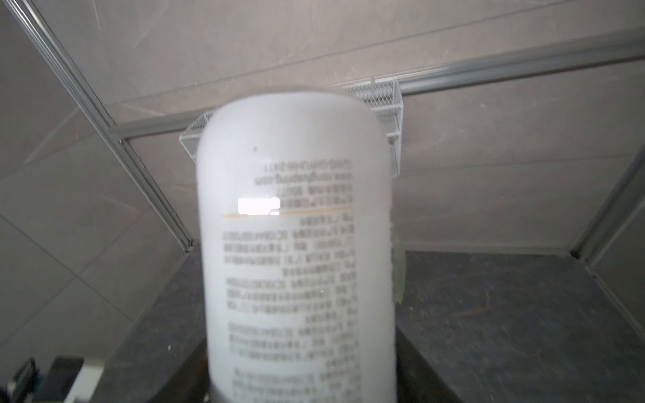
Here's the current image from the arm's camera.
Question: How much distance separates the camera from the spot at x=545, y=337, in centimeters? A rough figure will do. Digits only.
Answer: 43

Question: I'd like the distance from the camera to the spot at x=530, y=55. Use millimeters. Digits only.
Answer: 362

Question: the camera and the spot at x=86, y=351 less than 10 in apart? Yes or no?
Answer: no

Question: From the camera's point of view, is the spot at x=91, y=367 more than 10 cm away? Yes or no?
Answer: yes

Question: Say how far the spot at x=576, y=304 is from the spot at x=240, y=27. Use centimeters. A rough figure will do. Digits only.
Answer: 84

